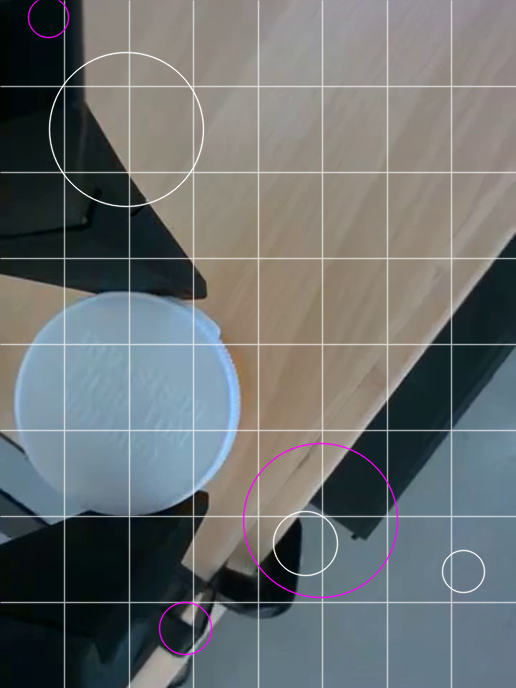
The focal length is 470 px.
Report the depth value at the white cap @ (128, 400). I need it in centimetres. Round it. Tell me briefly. Depth: 8 cm.
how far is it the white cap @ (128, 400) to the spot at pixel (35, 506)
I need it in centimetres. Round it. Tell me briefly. Straight line: 8 cm.
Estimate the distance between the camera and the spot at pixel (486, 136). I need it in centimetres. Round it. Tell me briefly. The spot at pixel (486, 136) sits about 14 cm away.
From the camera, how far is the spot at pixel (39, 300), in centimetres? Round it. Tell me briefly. It's about 16 cm away.
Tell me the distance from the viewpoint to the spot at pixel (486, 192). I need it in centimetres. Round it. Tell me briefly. It's about 14 cm away.
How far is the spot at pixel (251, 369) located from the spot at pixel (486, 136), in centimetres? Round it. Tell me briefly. About 10 cm.
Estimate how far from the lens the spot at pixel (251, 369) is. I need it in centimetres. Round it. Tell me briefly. 15 cm, roughly.
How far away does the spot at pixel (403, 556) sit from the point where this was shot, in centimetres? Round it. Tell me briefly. Looks like 113 cm.
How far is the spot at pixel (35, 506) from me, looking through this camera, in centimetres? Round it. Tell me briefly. Close to 14 cm.
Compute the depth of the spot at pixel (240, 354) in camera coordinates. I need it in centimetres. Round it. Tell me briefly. Somewhere near 15 cm.
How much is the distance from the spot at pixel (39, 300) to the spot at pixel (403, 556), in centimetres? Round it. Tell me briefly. roughly 119 cm
